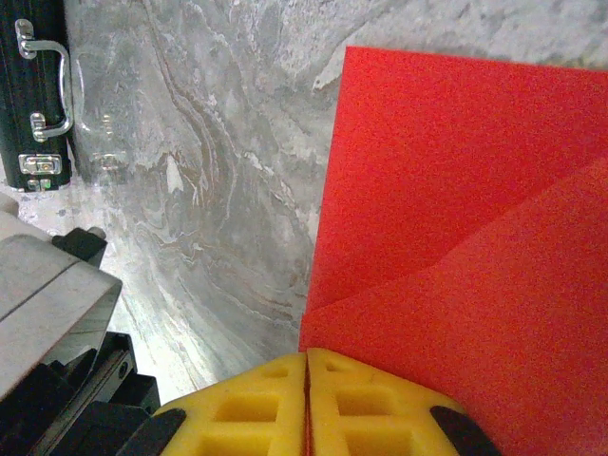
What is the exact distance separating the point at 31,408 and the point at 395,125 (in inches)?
4.07

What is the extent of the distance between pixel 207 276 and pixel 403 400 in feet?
0.363

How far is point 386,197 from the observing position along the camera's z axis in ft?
0.229

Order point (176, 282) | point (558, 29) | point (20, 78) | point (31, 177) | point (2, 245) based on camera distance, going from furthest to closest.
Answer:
point (31, 177), point (20, 78), point (176, 282), point (2, 245), point (558, 29)

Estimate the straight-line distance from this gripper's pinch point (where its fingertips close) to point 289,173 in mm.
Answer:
51

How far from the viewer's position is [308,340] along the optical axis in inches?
3.65

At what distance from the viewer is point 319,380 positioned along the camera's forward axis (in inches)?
2.91

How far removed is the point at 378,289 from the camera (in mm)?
75

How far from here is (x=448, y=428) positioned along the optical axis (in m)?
0.057

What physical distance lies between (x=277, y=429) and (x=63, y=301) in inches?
1.77

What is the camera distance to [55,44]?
13.76 inches

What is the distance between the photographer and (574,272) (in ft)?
0.158

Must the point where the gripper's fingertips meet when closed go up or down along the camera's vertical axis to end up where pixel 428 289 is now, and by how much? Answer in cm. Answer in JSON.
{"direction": "up", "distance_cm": 2.5}

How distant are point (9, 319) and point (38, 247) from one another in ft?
0.059

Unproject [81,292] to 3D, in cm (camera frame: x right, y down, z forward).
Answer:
(-4.3, 1.2, 7.1)

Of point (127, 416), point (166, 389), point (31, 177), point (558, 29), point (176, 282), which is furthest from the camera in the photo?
point (31, 177)

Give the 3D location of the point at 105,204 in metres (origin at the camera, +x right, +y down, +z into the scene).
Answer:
(-0.181, -0.022, 0.335)

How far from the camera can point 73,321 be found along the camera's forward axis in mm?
65

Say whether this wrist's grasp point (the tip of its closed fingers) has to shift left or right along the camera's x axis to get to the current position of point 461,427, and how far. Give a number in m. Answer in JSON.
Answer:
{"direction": "right", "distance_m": 0.023}

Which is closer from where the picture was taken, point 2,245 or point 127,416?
point 2,245

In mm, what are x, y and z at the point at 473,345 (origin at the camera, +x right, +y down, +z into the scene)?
(28, 19, 60)

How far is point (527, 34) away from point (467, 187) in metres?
0.022

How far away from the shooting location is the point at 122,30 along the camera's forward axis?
20.5 centimetres

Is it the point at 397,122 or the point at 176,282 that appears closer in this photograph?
the point at 397,122

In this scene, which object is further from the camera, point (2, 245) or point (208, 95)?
point (208, 95)

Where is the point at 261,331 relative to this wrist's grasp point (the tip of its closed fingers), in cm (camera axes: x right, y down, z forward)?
(-1.6, 0.0, 3.3)

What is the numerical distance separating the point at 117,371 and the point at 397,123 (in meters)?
0.131
